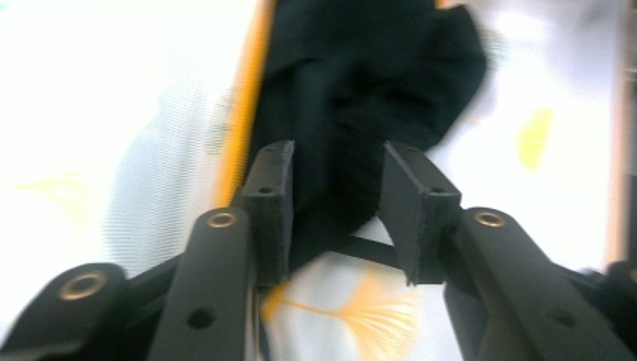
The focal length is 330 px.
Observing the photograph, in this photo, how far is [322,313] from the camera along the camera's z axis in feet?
0.474

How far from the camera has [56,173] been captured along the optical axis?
21.1 cm

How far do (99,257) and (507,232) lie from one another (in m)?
0.193

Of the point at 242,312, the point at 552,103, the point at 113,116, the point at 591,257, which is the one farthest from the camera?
the point at 113,116

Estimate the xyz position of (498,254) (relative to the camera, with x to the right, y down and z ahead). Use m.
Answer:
(0.034, 0.014, 0.061)

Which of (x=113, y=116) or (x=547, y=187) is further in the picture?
(x=113, y=116)

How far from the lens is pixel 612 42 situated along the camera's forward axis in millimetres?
203

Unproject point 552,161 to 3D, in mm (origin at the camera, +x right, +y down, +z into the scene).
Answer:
(121, -10, 167)

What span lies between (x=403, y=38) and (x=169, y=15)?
8.55 inches

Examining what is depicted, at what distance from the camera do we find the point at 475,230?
0.068 metres

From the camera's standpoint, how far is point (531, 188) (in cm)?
16.1

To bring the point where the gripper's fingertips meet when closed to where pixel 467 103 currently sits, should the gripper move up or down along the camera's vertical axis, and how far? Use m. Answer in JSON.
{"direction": "up", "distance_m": 0.039}

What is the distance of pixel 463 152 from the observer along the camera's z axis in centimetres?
17.6

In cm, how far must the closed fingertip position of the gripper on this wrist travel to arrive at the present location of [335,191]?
4.5

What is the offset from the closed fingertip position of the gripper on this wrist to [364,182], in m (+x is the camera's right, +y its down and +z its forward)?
(0.017, 0.006, 0.046)

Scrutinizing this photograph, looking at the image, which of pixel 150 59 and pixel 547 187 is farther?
pixel 150 59

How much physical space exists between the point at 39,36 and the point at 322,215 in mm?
335

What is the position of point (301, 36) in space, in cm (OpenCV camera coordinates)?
(-0.9, -7.8, 17.6)

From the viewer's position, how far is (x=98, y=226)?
0.608ft

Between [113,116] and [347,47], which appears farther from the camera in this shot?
[113,116]

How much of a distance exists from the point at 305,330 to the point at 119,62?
25.5 centimetres

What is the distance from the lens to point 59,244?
18.3 centimetres

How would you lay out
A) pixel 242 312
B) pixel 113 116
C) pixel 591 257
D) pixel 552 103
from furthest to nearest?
pixel 113 116 → pixel 552 103 → pixel 591 257 → pixel 242 312

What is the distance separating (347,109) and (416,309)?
0.100 meters

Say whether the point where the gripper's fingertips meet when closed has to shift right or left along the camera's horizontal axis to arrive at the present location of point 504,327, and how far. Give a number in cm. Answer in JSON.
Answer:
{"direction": "right", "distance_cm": 2.5}

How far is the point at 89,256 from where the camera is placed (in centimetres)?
17.6

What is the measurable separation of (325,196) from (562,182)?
11.9 cm
